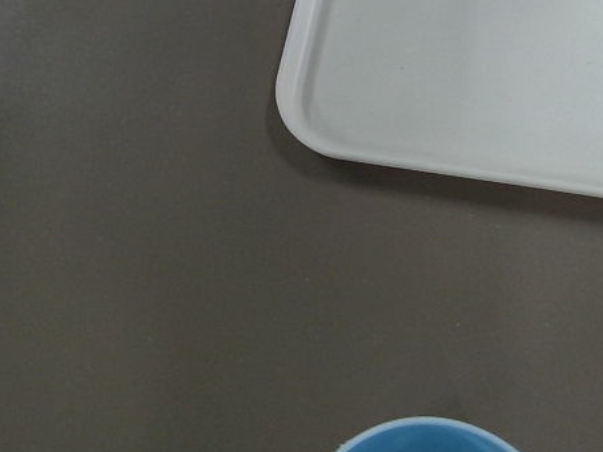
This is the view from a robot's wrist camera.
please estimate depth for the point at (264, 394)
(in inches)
~10.3 inches
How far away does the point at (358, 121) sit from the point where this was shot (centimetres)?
~27.9 centimetres
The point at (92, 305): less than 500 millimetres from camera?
yes
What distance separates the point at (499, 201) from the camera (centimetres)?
~26.1 centimetres
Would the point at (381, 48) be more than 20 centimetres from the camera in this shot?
yes
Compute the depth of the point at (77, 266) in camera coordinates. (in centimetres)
~28.7 centimetres
